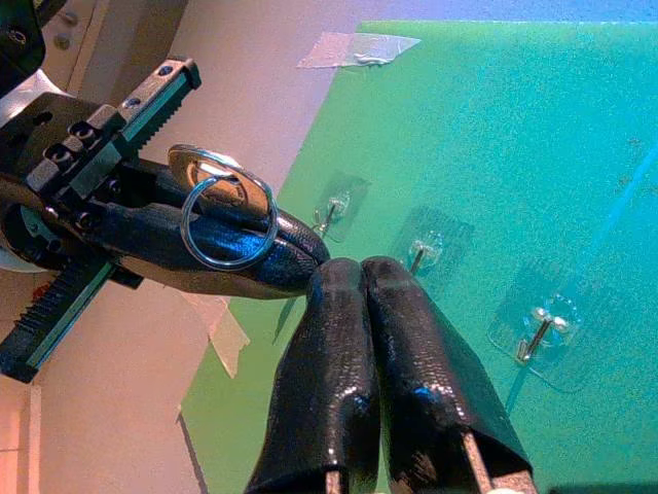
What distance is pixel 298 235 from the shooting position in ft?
0.396

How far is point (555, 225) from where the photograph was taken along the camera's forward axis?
0.736 feet

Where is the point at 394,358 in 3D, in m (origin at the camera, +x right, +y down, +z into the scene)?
(0.011, 0.018, 0.066)

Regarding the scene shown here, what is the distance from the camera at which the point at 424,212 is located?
289 millimetres

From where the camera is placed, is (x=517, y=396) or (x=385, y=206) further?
(x=385, y=206)

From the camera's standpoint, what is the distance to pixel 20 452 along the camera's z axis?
91.8cm

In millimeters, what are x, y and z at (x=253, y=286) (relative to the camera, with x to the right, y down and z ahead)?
(-21, 12, 119)

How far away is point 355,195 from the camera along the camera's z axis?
1.133 ft

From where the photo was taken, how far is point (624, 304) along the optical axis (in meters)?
0.195

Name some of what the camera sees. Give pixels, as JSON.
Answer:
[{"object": "ring", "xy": [225, 221]}]

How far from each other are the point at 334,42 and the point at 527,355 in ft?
1.177

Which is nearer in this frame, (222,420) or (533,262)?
(533,262)

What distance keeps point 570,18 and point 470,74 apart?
2.58 inches

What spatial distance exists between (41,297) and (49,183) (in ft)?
0.131

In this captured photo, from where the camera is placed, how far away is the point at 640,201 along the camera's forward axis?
199 mm

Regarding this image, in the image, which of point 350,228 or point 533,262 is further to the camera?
point 350,228

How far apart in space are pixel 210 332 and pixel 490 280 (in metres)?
0.328

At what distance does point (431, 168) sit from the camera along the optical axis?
295mm
